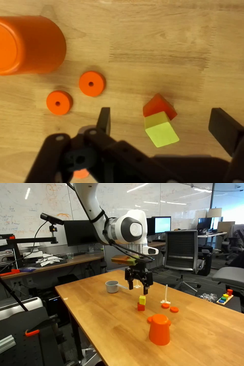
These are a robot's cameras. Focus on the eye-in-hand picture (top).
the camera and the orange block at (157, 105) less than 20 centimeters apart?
No.

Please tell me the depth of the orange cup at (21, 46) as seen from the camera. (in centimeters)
18.5 centimeters.

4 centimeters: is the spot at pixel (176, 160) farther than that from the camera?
Yes.

